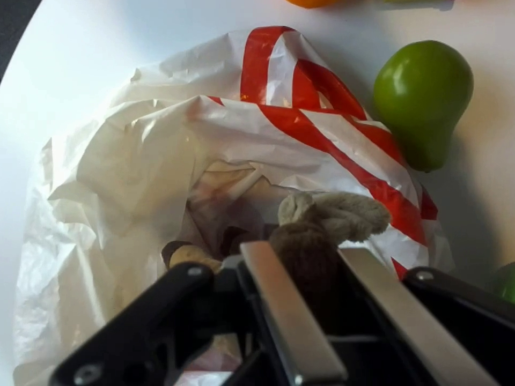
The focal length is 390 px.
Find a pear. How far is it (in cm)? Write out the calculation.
Position in the image: (425, 99)
Endpoints: (374, 83), (460, 118)
Apparent size = √((460 − 374)² + (118 − 83)²) = 93 px
Actual size ≈ 6.6 cm
Depth = focal length × actual size / apparent size = 390 × 6.6 / 93 = 27.7 cm
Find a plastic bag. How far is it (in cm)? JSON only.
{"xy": [122, 161], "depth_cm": 28.6}
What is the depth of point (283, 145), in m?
0.296
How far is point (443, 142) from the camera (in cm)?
29.7
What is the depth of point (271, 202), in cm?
34.9
